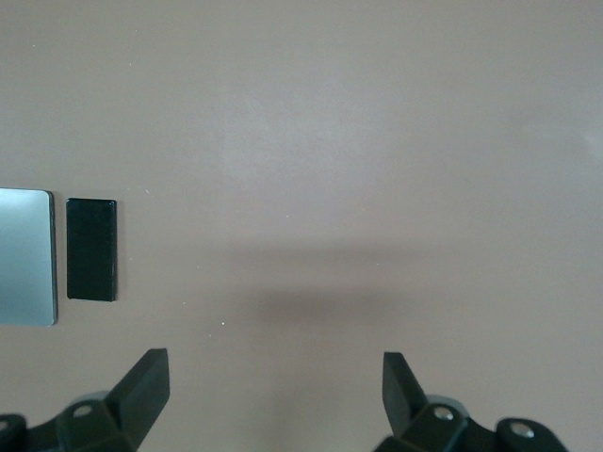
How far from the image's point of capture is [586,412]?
59.0 centimetres

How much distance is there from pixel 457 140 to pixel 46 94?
2.004ft

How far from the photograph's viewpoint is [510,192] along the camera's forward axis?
549 mm

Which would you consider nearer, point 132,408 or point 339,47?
point 132,408

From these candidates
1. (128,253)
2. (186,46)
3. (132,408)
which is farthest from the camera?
(128,253)

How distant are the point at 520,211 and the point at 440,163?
145 mm

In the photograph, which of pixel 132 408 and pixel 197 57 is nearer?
pixel 132 408

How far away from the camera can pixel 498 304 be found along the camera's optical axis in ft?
1.869

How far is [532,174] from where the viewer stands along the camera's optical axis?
1.791 feet

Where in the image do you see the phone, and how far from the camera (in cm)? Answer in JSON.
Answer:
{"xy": [90, 248], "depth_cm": 55.0}

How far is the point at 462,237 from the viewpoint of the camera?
55.7 cm

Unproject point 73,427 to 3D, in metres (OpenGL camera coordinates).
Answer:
(-0.063, -0.055, -0.099)

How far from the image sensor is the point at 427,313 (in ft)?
1.873

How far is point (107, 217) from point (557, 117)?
687mm

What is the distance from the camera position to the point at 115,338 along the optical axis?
0.576m

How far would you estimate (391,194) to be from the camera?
1.802ft

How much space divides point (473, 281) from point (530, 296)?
9.6 centimetres

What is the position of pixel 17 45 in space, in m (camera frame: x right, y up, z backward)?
(-0.414, 0.263, -0.523)
